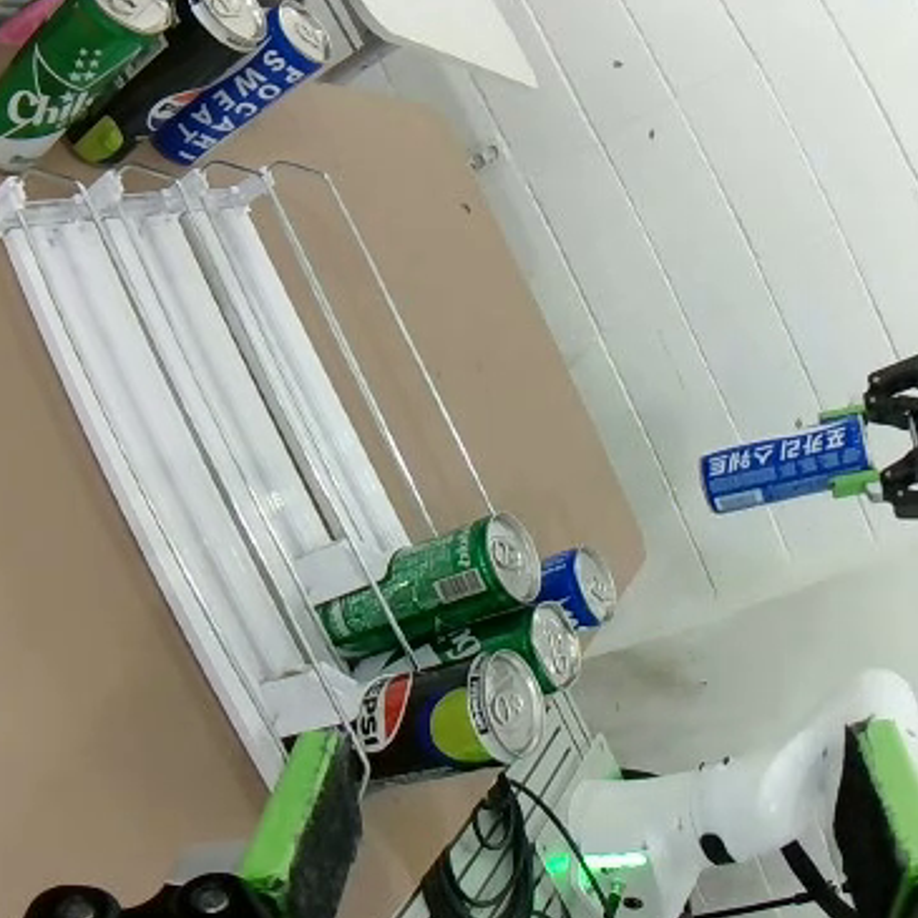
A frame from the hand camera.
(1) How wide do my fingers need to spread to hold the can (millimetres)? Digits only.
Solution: 49
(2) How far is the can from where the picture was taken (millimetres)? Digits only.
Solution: 652
